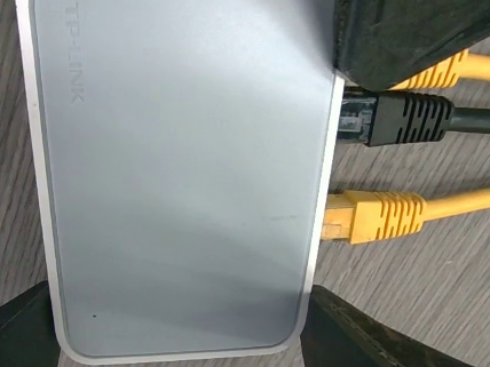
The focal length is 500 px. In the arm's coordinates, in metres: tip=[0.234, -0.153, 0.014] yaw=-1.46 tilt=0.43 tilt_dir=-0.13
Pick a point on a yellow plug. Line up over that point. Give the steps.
Yellow plug: pixel (368, 217)
Spot straight below the gripper: (176, 291)
Offset right in the picture ≈ 0.052 m
Offset up in the picture ≈ 0.026 m
Picture right, in the arm's axes = (cos(yaw), sin(yaw)) = (cos(-1.46), sin(-1.46)) = (0.111, -0.994)
Picture up, in the arm's axes = (-sin(yaw), cos(yaw)) = (0.994, 0.111)
Move = offset right × picture right + offset up × picture up = 0.052 × (0.111, -0.994) + 0.026 × (0.994, 0.111) = (0.032, -0.049) m
Goal = tip + move = (0.234, -0.153) + (0.032, -0.049) = (0.266, -0.202) m
Length of the move = √(0.032² + (-0.049)²) = 0.059 m
Lined up before the move (within 0.02 m)? 0.059 ≥ 0.02, so no
